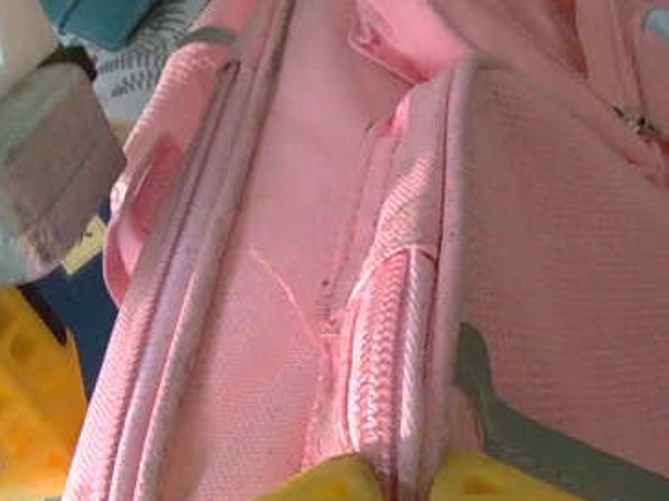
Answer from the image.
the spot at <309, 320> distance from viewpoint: 13.0 centimeters
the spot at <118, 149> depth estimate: 15.2 centimeters
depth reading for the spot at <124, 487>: 10.8 centimeters
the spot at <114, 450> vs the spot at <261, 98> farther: The spot at <261, 98>
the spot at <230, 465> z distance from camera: 11.5 centimeters
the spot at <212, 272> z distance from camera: 13.3 centimeters
